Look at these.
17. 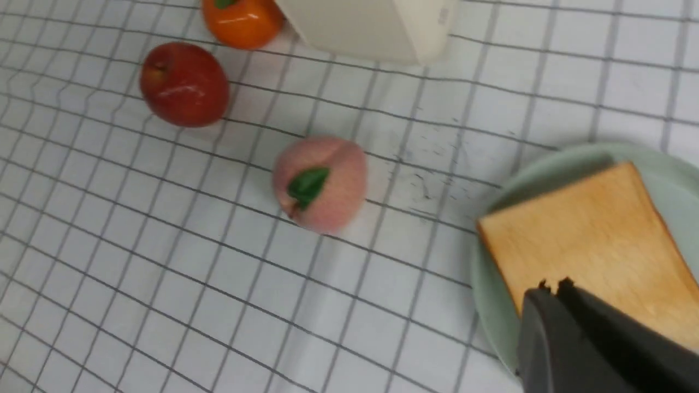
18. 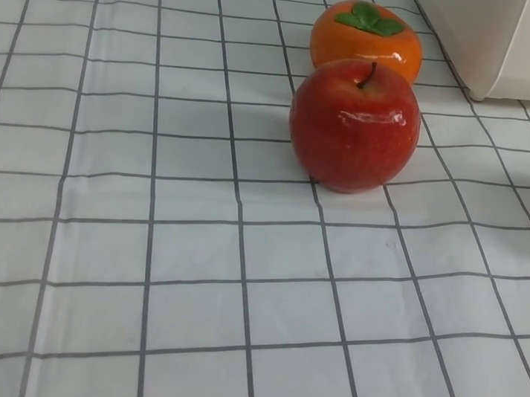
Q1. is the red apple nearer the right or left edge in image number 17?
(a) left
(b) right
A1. a

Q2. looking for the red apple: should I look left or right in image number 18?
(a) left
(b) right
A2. b

